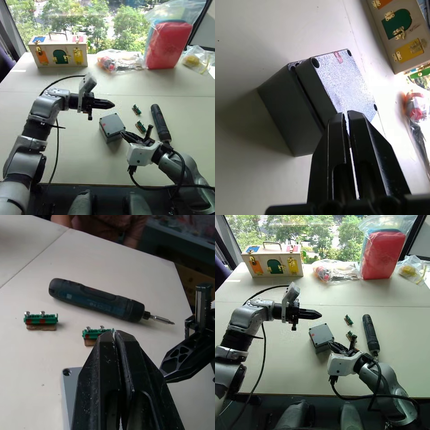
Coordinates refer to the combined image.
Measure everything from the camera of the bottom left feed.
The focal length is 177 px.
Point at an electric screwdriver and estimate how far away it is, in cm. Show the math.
Location: (101, 300)
Edge pixels: (48, 286), (174, 323)
Size in the image = √((174 - 48)² + (323 - 286)²) = 131 px
Physical size ≈ 23.8 cm
Distance = focal length × physical size / size in the image = 177 × 23.8 / 131 = 32.2 cm
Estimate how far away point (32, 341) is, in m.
0.25
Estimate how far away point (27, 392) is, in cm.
19.8
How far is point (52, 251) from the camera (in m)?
0.44
